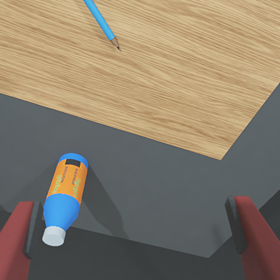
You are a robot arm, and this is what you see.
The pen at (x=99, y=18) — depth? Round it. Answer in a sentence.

From where the picture was taken, the pen at (x=99, y=18) is about 36 cm away.

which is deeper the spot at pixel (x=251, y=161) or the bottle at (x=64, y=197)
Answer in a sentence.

In terms of distance to the camera, between the spot at pixel (x=251, y=161) and the bottle at (x=64, y=197) the larger belongs to the spot at pixel (x=251, y=161).

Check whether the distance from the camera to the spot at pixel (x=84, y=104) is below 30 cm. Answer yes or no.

No

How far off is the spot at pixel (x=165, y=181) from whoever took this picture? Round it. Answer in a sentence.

Looking through the camera, the spot at pixel (x=165, y=181) is about 56 cm away.

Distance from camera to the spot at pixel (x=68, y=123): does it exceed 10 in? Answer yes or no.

Yes

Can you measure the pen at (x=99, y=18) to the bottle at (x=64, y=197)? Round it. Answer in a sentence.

The pen at (x=99, y=18) and the bottle at (x=64, y=197) sit about 26 cm from each other.

